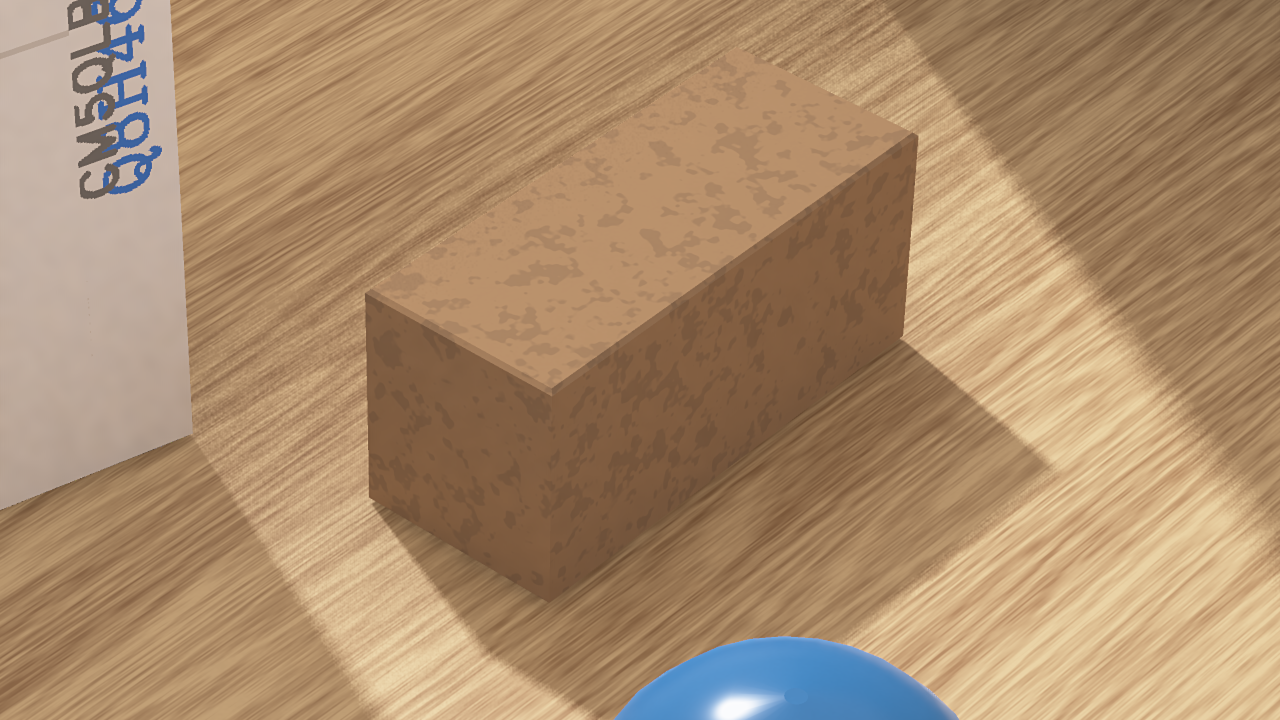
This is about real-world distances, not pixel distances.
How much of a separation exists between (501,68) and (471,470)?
15.1 cm

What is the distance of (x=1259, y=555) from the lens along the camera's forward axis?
0.752 meters

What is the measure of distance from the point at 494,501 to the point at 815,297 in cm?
7.3

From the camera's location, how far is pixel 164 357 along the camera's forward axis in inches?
29.78

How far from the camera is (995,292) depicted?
81.0 centimetres

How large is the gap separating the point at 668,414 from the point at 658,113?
6.1cm

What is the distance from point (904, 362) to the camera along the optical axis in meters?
0.793

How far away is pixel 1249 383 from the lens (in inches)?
31.11

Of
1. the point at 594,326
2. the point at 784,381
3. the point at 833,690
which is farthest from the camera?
the point at 784,381

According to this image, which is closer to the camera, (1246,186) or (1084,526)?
(1084,526)

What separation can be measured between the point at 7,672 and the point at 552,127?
18.3 centimetres

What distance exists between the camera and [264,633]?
73.1 cm

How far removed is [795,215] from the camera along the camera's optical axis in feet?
2.456

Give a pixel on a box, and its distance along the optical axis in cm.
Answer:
(637,320), 72.4 cm

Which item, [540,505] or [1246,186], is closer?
[540,505]

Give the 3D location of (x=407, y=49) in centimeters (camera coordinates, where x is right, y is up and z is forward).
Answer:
(-4.7, 6.2, 86.9)

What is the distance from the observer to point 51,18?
0.701 m

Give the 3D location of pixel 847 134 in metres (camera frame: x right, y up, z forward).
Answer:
(0.037, 0.040, 0.768)
